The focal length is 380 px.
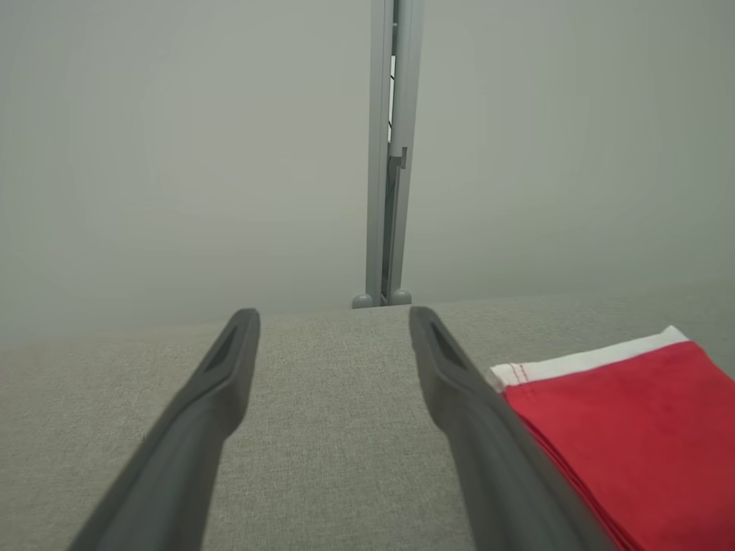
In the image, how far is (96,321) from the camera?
2.105ft

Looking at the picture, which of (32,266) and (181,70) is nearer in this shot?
(181,70)

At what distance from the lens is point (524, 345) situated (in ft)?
1.116

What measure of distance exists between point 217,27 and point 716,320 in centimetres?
69.4

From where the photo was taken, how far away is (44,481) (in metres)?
0.199

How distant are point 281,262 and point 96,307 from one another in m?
0.343

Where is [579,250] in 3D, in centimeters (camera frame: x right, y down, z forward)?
(41.4, -4.9, 76.0)

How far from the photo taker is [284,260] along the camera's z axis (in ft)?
2.168

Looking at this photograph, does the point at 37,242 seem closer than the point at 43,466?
No

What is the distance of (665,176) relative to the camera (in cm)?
71.8

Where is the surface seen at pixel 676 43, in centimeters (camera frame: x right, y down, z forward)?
(49.6, -37.3, 62.3)

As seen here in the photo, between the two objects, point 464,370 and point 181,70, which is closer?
point 464,370

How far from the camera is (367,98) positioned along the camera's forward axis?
58.2 cm

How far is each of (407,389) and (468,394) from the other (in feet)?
0.703

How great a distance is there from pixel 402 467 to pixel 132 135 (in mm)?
585

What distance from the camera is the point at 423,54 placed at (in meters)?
0.579

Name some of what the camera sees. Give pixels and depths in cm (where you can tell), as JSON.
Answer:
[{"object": "grey post", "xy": [387, 152], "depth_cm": 63.3}, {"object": "garment", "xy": [655, 435]}]

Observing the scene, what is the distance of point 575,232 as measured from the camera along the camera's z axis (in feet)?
2.430
